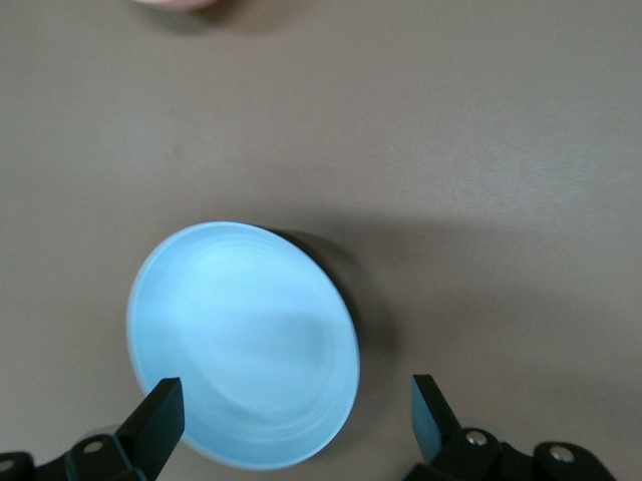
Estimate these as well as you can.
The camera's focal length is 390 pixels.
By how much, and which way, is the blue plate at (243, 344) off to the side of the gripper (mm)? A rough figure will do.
55 mm left, approximately.
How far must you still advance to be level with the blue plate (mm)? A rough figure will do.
Close to 155 mm.
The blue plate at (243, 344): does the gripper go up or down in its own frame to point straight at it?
Move down.
